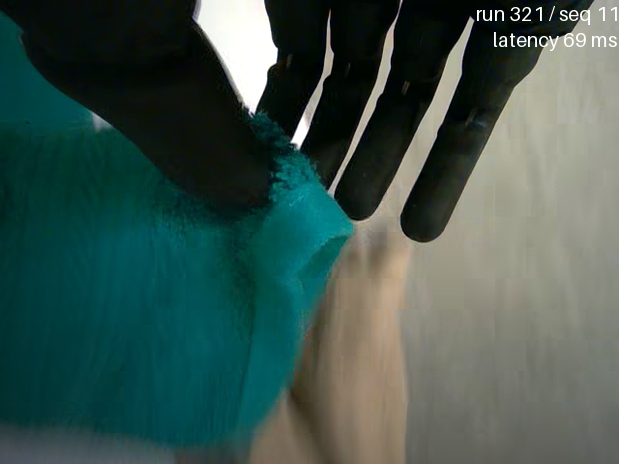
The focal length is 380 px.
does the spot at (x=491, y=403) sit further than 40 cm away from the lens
yes
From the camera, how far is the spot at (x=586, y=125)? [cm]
roughly 48.4 cm
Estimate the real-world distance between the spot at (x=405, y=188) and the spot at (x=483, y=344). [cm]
roughly 26.8 cm
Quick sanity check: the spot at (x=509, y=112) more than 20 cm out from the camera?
yes
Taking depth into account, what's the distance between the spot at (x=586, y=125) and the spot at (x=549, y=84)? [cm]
roughly 7.0 cm
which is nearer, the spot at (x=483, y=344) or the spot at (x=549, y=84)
the spot at (x=549, y=84)
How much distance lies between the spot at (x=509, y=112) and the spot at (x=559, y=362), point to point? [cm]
roughly 36.5 cm
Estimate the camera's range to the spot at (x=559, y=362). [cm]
roughly 54.8 cm
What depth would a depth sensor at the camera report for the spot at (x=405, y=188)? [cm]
roughly 58.3 cm
